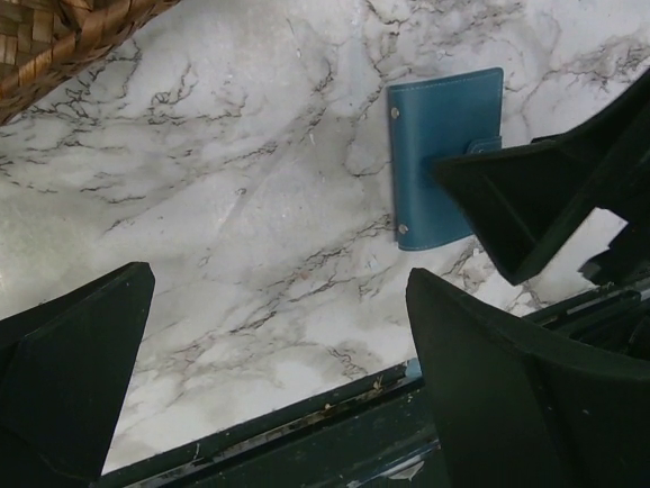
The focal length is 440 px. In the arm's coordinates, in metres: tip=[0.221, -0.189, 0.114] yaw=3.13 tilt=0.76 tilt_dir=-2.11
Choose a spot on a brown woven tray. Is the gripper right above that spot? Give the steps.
Brown woven tray: pixel (44, 24)
Going straight down, the gripper lands at: (201, 220)
Gap right in the image ≈ -0.064 m
Gap up in the image ≈ 0.093 m
Image right, in the arm's axes = (cos(yaw), sin(yaw)) = (cos(3.13), sin(3.13)) = (-1.000, 0.012)
Image up, in the arm's axes = (-sin(yaw), cos(yaw)) = (-0.012, -1.000)
Move = gap right × image right + gap up × image up = -0.064 × (-1.000, 0.012) + 0.093 × (-0.012, -1.000) = (0.063, -0.094) m
Target = tip + move = (0.221, -0.189) + (0.063, -0.094) = (0.284, -0.283) m
Length of the move = √(0.063² + (-0.094)²) = 0.113 m
Lined up (within 0.02 m)? 0.113 ≥ 0.02, so no
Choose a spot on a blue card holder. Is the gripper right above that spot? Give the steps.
Blue card holder: pixel (443, 117)
Going straight down, the gripper lands at: (201, 220)
Gap right in the image ≈ 0.141 m
Gap up in the image ≈ 0.054 m
Image right, in the arm's axes = (cos(yaw), sin(yaw)) = (cos(3.13), sin(3.13)) = (-1.000, 0.012)
Image up, in the arm's axes = (-sin(yaw), cos(yaw)) = (-0.012, -1.000)
Move = gap right × image right + gap up × image up = 0.141 × (-1.000, 0.012) + 0.054 × (-0.012, -1.000) = (-0.142, -0.052) m
Target = tip + move = (0.221, -0.189) + (-0.142, -0.052) = (0.079, -0.241) m
Length of the move = √((-0.142)² + (-0.052)²) = 0.151 m
Lined up (within 0.02 m)? 0.151 ≥ 0.02, so no
